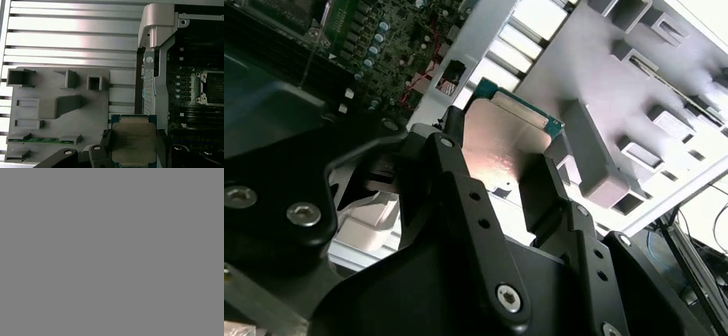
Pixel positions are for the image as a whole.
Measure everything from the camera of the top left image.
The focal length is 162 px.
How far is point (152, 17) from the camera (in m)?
0.204
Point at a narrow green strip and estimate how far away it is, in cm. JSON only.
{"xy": [44, 139], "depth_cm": 33.3}
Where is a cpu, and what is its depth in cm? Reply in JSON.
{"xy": [133, 139], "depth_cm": 15.1}
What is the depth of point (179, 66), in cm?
34.4
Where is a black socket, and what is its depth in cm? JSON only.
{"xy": [218, 89], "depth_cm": 33.7}
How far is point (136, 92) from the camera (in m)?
0.343
